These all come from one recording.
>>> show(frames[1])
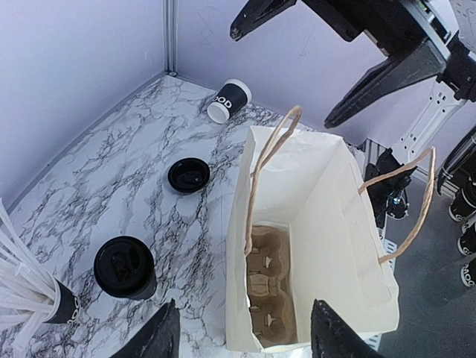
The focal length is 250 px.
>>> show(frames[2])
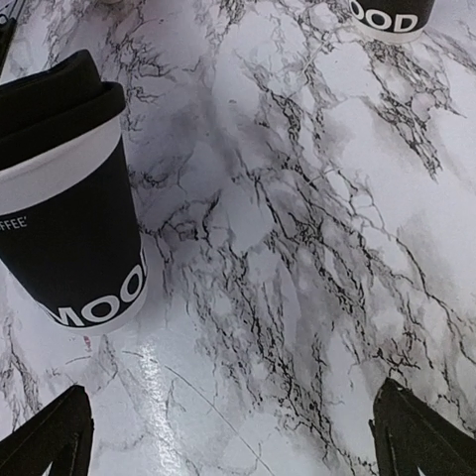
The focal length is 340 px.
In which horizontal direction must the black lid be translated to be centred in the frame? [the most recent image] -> Right
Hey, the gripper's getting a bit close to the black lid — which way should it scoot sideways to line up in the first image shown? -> Left
